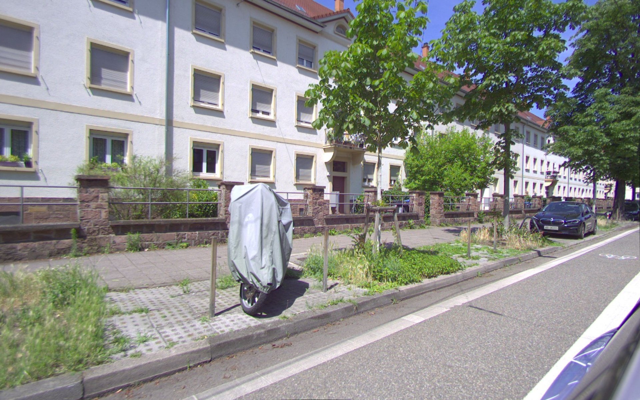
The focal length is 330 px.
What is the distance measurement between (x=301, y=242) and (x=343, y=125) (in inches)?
166

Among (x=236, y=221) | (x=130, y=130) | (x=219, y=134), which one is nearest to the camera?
(x=236, y=221)

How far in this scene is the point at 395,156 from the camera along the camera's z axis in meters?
23.0

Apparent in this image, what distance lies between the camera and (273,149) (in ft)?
54.4

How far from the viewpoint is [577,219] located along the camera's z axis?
13.0 metres

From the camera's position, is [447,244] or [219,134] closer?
[447,244]

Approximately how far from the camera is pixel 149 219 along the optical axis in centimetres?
742

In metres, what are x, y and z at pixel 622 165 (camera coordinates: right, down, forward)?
(20.57, -1.97, 22.18)

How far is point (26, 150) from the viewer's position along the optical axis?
10897 millimetres

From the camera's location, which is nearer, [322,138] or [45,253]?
[45,253]

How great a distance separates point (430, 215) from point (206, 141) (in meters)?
10.9

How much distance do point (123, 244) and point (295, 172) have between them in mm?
11075

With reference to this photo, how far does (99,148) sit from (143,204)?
5.90 m

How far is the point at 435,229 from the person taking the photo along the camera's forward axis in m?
13.7

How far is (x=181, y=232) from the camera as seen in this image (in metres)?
7.90

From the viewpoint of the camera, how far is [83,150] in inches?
457

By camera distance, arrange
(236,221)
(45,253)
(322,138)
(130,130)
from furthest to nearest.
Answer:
(322,138)
(130,130)
(45,253)
(236,221)

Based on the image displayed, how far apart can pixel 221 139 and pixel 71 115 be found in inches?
213

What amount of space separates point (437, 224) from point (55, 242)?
1394 centimetres

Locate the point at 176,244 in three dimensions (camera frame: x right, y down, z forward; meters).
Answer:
(-3.27, 1.10, 7.78)

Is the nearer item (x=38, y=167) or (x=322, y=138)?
(x=38, y=167)

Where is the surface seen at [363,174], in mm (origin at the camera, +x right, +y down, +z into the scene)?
(3073, -1326, 21178)

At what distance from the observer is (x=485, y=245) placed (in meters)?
9.70
